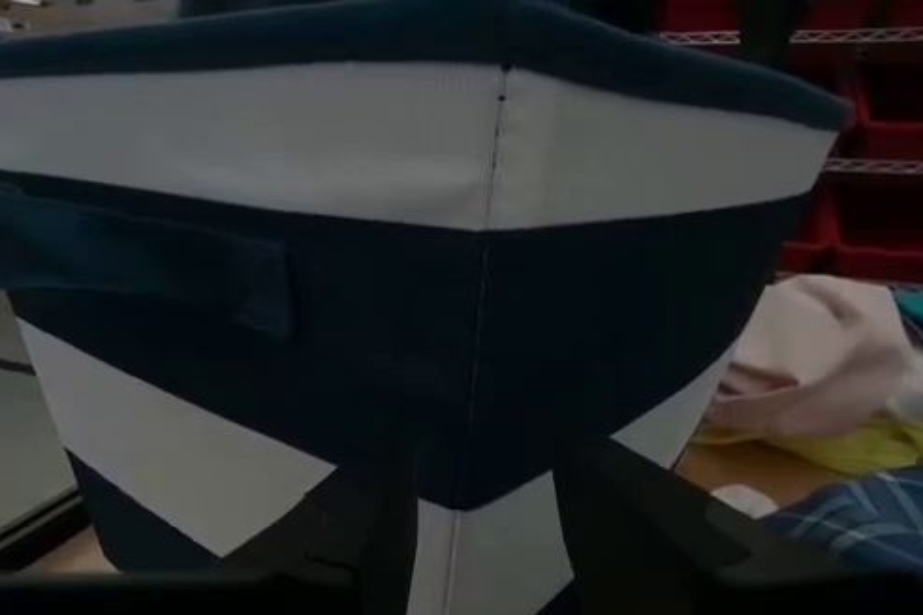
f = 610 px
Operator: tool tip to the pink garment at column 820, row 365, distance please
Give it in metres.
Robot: ~0.409 m
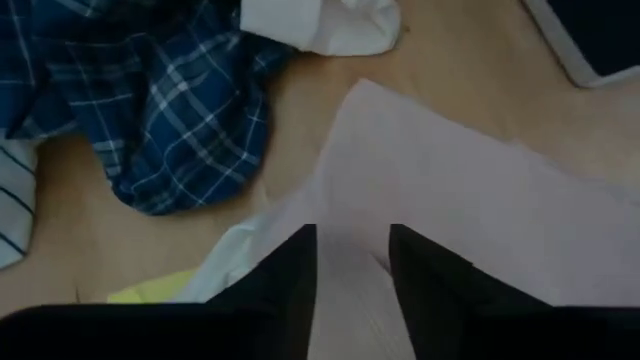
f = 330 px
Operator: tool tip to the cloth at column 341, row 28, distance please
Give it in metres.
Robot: ~0.180 m
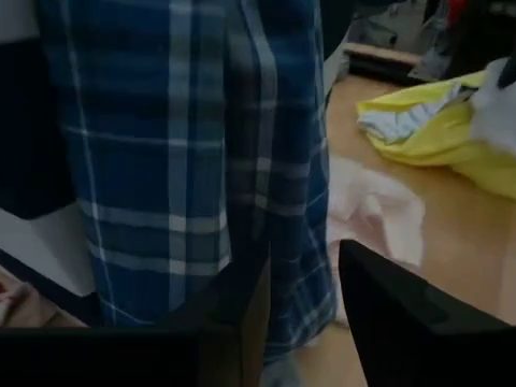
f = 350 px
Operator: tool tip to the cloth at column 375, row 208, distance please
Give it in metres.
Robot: ~0.224 m
